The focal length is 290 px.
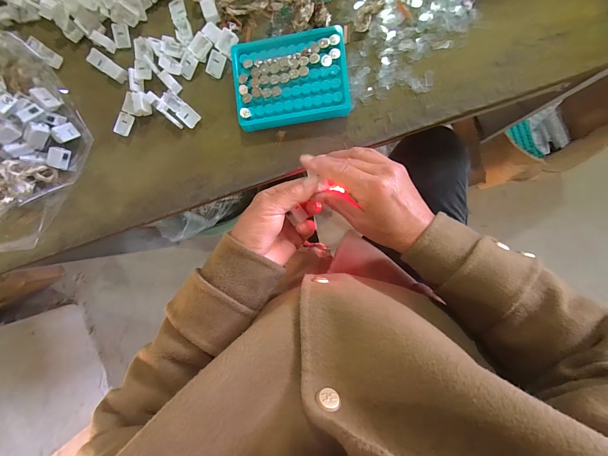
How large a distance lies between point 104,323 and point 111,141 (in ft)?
3.602

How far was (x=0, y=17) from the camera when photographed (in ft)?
1.239

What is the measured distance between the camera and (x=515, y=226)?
0.982 metres

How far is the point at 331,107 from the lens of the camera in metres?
0.326

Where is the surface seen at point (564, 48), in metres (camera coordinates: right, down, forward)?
(0.283, -0.194, 0.311)

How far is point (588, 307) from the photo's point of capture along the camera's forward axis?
0.791 ft

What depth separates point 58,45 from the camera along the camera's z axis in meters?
0.376

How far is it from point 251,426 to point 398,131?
0.320m

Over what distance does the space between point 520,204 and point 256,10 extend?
1.035 m

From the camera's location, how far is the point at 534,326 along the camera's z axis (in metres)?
0.247

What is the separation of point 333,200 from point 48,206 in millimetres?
375

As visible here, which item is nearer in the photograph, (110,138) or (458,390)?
(458,390)

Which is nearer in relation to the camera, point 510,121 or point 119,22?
point 119,22

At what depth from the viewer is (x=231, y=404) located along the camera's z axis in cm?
18.8

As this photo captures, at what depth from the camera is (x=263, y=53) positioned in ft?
1.085

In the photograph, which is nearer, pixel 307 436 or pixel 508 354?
pixel 307 436

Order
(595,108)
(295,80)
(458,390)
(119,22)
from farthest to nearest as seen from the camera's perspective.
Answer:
1. (595,108)
2. (119,22)
3. (295,80)
4. (458,390)

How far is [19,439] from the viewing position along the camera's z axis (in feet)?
2.707

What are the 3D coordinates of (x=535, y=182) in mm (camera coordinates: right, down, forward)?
(782, -154, 966)

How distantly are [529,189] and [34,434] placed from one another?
174.7 centimetres

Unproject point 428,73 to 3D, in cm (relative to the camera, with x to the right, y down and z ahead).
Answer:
(14.3, -17.8, 32.9)

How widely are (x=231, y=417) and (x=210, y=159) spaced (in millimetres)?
284

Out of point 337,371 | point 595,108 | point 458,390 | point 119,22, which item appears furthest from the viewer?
point 595,108
